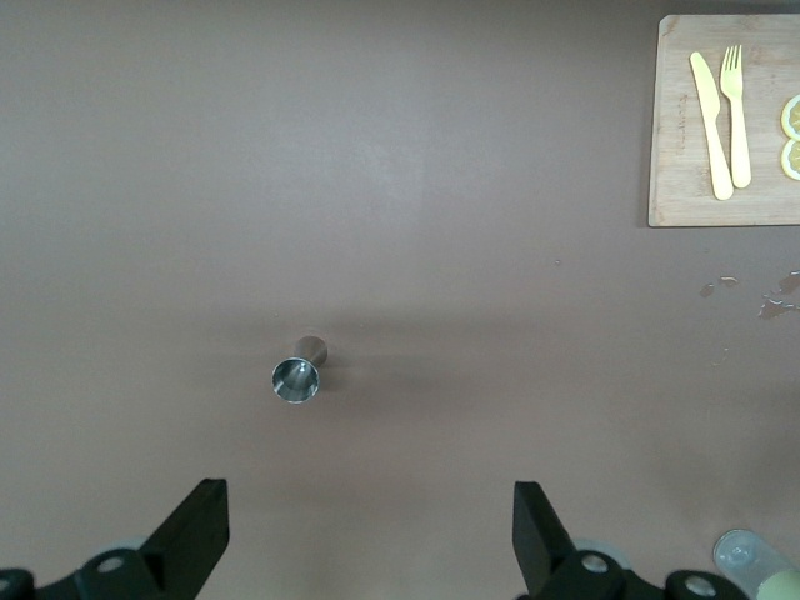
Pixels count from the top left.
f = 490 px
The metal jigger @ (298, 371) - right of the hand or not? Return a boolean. false
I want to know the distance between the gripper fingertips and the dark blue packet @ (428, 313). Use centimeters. not in the image
